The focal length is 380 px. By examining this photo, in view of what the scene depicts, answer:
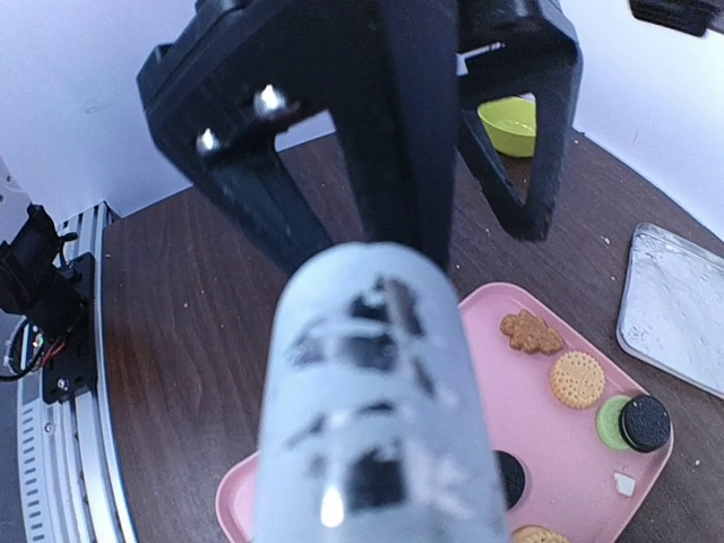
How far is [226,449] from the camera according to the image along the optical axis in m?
0.258

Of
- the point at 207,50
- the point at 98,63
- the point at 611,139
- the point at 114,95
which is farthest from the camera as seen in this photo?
the point at 611,139

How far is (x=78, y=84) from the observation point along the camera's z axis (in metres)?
0.357

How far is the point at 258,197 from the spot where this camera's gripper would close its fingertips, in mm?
75

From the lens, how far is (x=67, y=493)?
21.9 centimetres

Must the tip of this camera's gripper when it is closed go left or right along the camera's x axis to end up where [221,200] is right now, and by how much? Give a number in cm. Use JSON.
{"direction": "left", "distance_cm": 3.2}

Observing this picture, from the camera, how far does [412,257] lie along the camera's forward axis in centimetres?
5.5

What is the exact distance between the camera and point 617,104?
461mm

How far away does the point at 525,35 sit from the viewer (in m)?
0.093

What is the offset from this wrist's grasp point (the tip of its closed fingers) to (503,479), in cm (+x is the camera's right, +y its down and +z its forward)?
(9.0, 8.7, 12.9)

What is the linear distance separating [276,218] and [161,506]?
10.98 inches

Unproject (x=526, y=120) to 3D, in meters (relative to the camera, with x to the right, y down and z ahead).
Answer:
(0.228, -0.213, 0.491)

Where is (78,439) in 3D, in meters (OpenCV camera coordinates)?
(-0.268, 0.158, 0.261)

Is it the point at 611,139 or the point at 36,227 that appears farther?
the point at 611,139

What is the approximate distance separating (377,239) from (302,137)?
1.791 ft

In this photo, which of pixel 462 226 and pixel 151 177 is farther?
pixel 151 177

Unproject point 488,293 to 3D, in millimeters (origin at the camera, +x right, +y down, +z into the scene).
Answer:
(107, 22, 330)

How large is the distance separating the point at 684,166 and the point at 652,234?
15.3cm

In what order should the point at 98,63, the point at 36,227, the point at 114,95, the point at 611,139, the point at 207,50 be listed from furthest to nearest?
1. the point at 611,139
2. the point at 114,95
3. the point at 98,63
4. the point at 36,227
5. the point at 207,50

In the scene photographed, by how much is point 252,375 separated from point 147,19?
43.7 centimetres

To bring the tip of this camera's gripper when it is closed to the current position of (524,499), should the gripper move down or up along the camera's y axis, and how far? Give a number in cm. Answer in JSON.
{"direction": "down", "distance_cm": 10.5}

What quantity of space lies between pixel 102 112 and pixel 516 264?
543 millimetres

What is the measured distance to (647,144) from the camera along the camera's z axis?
1.449 ft

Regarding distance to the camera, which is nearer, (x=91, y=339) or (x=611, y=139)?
(x=91, y=339)

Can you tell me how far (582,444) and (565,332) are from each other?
0.097 meters

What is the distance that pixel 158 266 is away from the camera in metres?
0.386

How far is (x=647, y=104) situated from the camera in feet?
1.354
